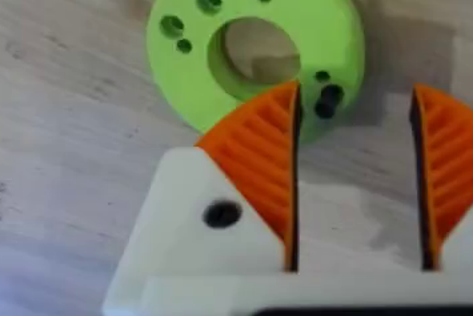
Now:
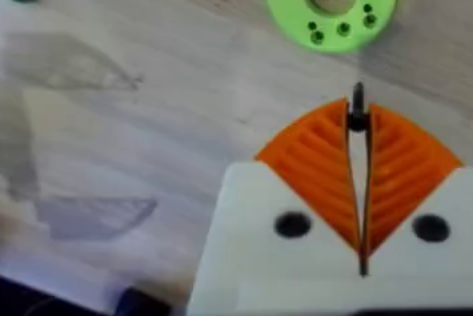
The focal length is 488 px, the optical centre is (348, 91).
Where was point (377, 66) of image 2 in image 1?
[353, 170]
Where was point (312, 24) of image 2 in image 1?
hidden
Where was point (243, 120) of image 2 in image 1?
hidden
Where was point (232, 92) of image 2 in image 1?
[139, 204]
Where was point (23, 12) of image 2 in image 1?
out of view
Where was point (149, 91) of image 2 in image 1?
[18, 203]
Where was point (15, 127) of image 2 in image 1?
out of view
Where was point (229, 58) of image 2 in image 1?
[128, 160]
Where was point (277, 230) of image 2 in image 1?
on the gripper
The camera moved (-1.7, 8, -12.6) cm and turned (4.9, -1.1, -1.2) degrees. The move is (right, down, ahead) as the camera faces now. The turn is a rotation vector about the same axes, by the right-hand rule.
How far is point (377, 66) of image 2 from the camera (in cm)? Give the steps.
Match in image 1: (353, 170)
Lens distortion: small
Corrected for the turn = (353, 170) rotated by (-4.9, 1.1, 1.2) degrees = (360, 214)
Shift in y = 214 - 66 = 148 px
Pixels from centre = 214 - 91 = 123 px
Depth = (focal length * move down - pixels from centre * move ahead) / shift = (488 * 8 - 123 * (-12.6)) / 148 = (3904 - (-1549.8)) / 148 = 5453.8 / 148 = 36.9 cm
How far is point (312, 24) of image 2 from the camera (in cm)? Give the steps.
Match in image 1: hidden, so can't triangulate
Depth: about 34.1 cm
